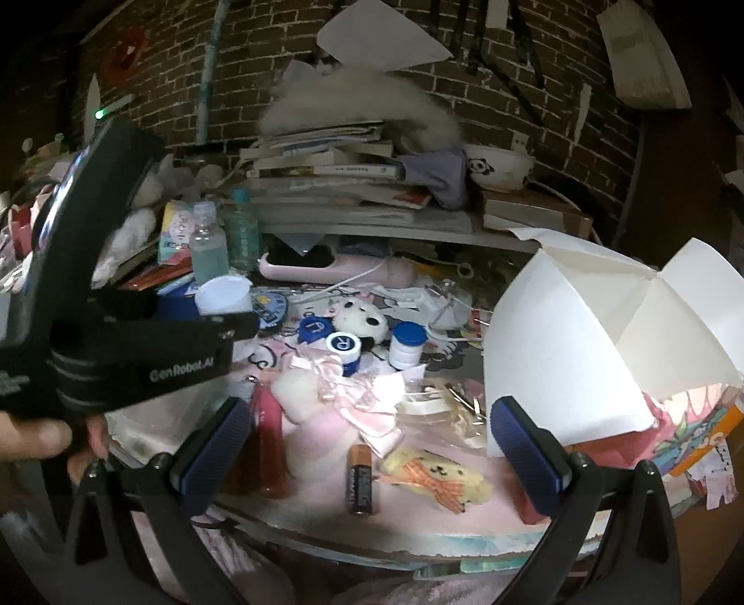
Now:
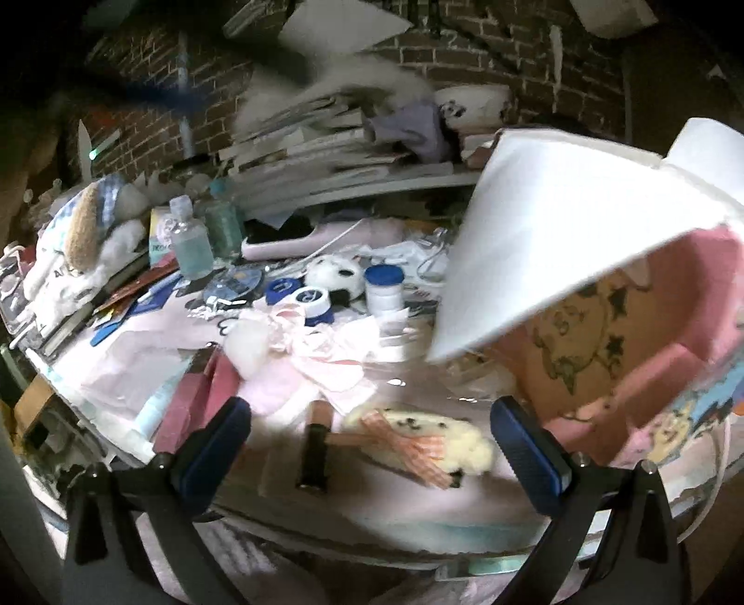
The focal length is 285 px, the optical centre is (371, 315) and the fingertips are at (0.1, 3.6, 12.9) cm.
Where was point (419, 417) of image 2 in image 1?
[444, 465]
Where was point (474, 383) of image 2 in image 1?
[475, 438]
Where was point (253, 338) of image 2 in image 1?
[305, 386]
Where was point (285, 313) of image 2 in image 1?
[328, 362]
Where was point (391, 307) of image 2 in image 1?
[412, 362]
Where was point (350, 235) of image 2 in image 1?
[370, 275]
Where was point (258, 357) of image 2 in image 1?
[310, 404]
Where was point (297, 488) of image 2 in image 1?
[350, 514]
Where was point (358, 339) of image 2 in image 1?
[389, 392]
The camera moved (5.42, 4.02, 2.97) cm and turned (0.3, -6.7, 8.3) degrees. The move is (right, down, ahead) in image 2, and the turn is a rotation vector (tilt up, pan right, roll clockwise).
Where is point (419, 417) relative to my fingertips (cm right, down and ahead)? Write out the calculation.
In image 1: (444, 465)
Lens distortion: too large to triangulate
Depth by eye ≈ 11.5 cm
Right of the camera ≈ 2.0 cm
Down from the camera ≈ 4.4 cm
Offset = (right, down, depth) − fingertips = (2.0, 4.4, 11.5) − (0.1, 3.6, 12.9) = (1.9, 0.8, -1.4) cm
If I closed now, would that point be between the fingertips? yes
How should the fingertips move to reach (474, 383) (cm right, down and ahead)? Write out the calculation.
In image 1: (475, 438)
Lens distortion: too large to triangulate
Depth by eye ≈ 14.5 cm
Right of the camera ≈ 5.6 cm
Down from the camera ≈ 3.7 cm
Offset = (right, down, depth) − fingertips = (5.6, 3.7, 14.5) − (0.1, 3.6, 12.9) = (5.5, 0.1, 1.6) cm
If I closed now, would that point be between the fingertips? no
